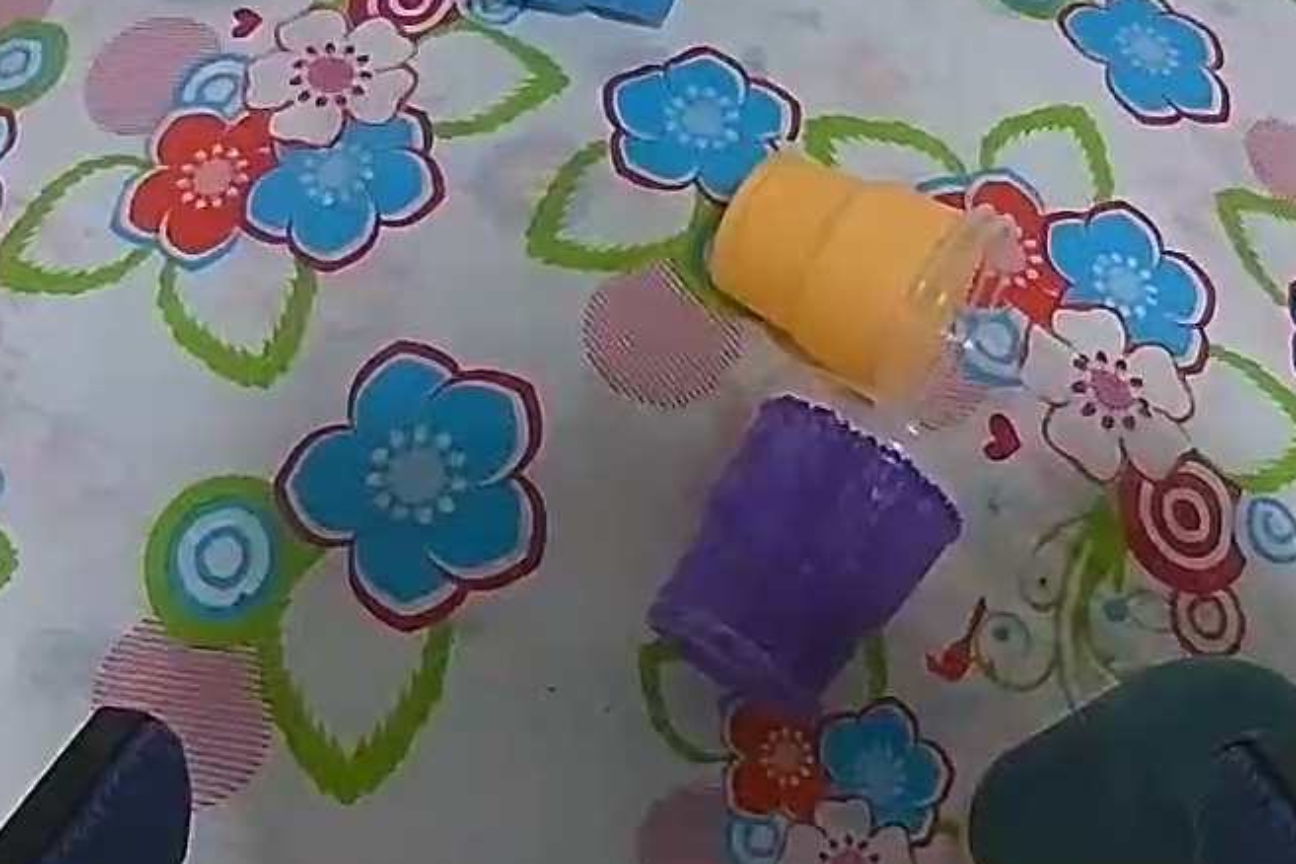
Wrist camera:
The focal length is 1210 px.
The orange cup seen at x=864, y=273 should sit in the middle of the final image. Adding canvas is not allowed, only trimming: which side, left or right?
left

Which image direction, right or left, takes a centred tool away from the orange cup seen at x=864, y=273?
left

